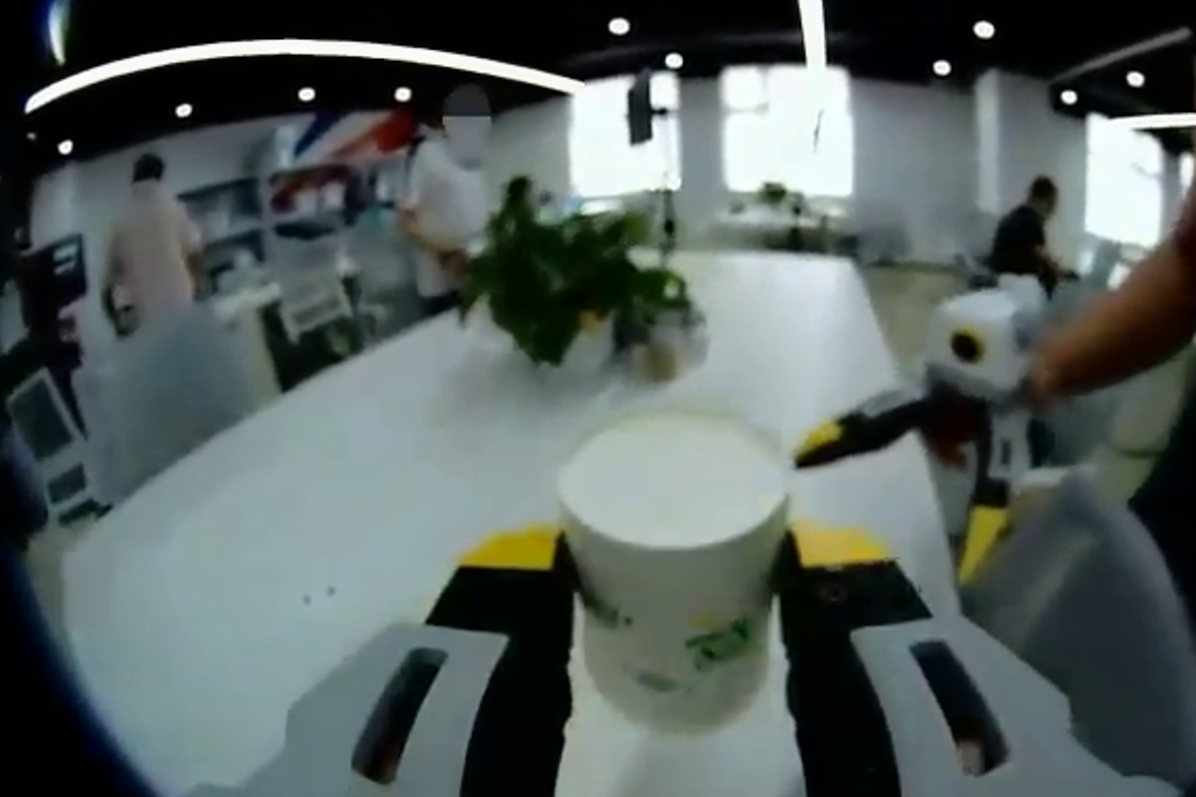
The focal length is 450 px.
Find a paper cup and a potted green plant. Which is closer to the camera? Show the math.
Paper cup: at (675, 508), depth ≈ 8.1 cm
Potted green plant: at (556, 282), depth ≈ 62.7 cm
Depths: 8.1 < 62.7
Closer to the camera: paper cup
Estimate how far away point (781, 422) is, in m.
0.627
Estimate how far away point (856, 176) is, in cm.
471.3
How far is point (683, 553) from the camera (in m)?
0.073
